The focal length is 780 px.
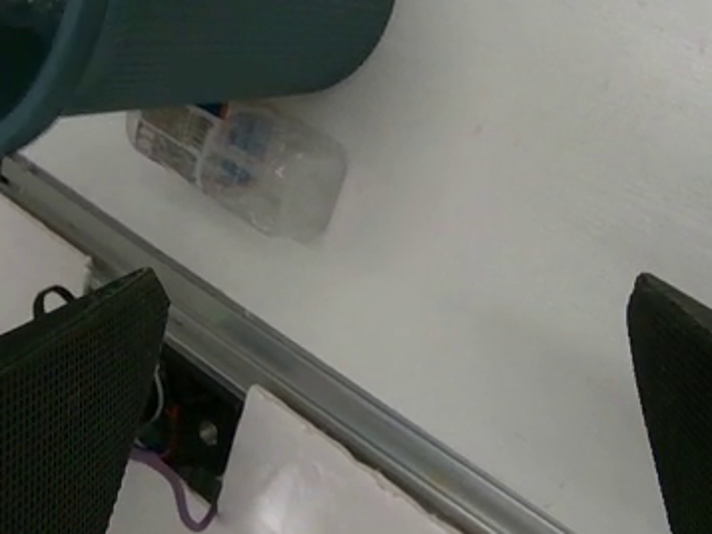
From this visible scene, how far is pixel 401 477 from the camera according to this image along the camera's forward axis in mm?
557

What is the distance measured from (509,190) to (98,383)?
14.68 inches

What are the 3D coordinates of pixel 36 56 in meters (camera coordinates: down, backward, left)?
(-0.124, -0.464, 0.186)

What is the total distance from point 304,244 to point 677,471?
462 millimetres

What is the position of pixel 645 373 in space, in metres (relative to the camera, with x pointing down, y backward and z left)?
(0.019, -0.136, -0.051)

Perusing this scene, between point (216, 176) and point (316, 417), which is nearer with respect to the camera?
point (216, 176)

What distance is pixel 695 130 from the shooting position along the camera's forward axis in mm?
397

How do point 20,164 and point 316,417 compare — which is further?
point 20,164

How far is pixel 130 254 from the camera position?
69.2 centimetres

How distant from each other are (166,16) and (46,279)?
485 mm

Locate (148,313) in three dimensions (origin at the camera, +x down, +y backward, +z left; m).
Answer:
(0.008, -0.147, 0.037)

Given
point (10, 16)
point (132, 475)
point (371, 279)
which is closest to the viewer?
point (10, 16)

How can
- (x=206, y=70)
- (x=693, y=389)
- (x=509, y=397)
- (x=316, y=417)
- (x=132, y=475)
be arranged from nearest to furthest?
(x=693, y=389) → (x=206, y=70) → (x=509, y=397) → (x=316, y=417) → (x=132, y=475)

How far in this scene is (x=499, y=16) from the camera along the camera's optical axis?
45.2cm

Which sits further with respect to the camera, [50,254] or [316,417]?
[50,254]

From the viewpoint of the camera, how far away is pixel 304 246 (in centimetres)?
57.2

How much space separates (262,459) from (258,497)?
3.3 cm

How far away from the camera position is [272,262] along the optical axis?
0.593 metres

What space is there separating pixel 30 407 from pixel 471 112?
1.317 feet

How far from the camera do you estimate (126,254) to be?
69.4 cm

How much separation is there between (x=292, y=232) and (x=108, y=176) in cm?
22.7

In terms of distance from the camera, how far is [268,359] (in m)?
0.615

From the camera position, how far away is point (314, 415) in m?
0.597
